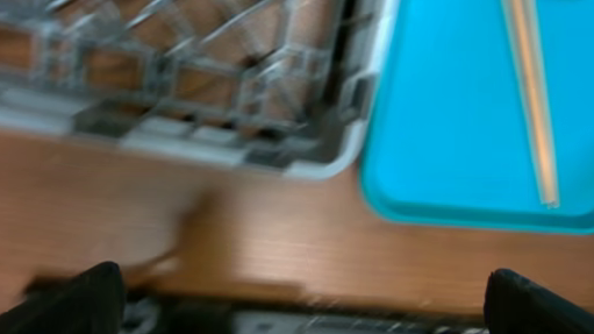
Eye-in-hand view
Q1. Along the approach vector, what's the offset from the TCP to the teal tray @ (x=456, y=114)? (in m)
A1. 0.258

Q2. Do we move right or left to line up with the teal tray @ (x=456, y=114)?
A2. right

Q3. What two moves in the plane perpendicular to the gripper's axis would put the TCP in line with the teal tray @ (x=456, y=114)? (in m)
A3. 0.139 to the right, 0.052 down

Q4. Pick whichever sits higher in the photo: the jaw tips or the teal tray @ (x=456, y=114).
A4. the teal tray @ (x=456, y=114)

